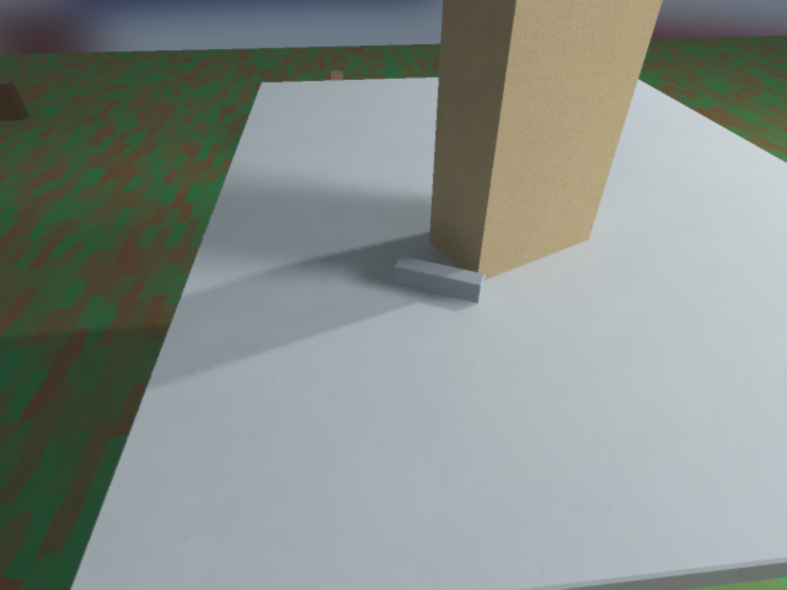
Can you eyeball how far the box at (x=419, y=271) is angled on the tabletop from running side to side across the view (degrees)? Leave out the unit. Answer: 21
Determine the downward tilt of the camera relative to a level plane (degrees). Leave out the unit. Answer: 39
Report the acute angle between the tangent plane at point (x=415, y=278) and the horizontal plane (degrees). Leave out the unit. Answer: 89
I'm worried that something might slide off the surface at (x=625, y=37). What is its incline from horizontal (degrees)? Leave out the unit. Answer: 90
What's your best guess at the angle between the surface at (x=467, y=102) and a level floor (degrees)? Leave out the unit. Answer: 90
